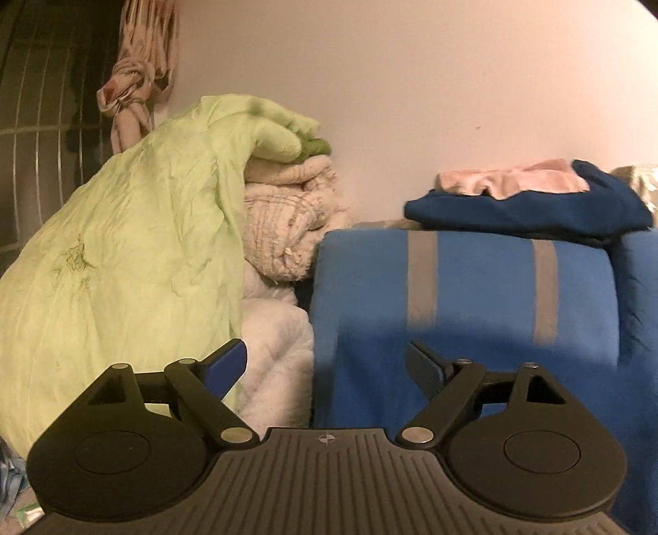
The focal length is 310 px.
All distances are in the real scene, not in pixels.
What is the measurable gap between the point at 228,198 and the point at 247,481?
0.30 metres

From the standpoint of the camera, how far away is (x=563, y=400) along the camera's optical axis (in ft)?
0.21

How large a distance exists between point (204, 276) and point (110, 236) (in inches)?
3.86

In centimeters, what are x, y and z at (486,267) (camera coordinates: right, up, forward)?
(23.4, 1.1, 40.4)

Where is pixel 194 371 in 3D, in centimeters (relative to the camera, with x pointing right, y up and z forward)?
(-4.6, -3.4, 9.8)

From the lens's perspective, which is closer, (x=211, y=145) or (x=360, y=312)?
(x=211, y=145)

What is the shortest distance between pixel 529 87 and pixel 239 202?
29.54 inches

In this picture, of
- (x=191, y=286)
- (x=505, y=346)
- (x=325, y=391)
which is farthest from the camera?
(x=325, y=391)

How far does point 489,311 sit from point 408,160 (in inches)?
18.64

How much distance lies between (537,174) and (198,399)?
0.63m

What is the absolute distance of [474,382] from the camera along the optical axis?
8.1 cm

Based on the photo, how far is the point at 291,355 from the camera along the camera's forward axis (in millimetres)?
429

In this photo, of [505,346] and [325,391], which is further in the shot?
[325,391]

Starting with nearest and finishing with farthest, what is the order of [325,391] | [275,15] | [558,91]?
[325,391] → [558,91] → [275,15]

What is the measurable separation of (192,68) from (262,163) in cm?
81.3

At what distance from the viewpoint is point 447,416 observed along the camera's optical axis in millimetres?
66

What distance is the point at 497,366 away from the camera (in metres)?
0.38

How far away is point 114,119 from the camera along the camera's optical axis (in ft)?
2.46

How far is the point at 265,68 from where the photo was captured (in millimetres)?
790

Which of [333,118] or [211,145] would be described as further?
[333,118]

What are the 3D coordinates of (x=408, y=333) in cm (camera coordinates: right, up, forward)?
(11.7, -8.2, 42.1)

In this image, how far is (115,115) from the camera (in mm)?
745

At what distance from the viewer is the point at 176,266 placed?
23.3 cm
